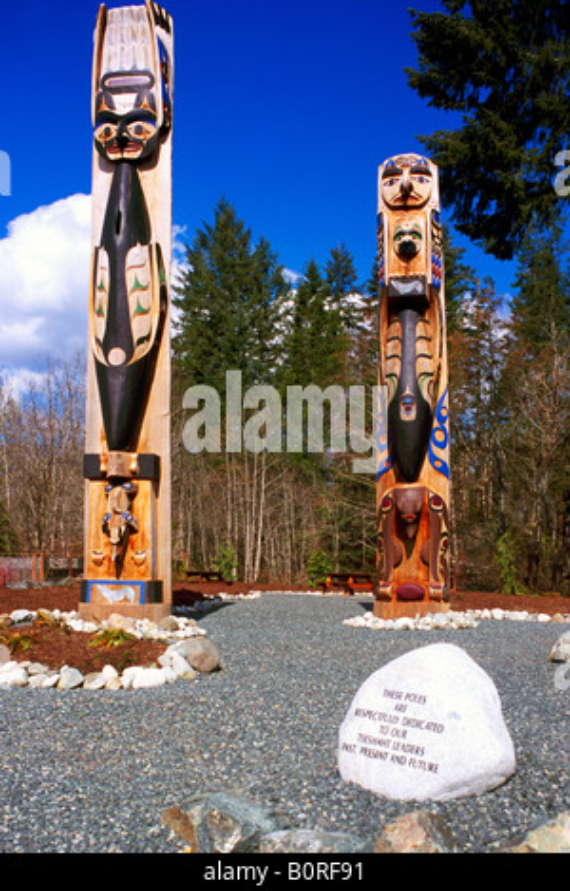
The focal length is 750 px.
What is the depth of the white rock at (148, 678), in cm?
614.1
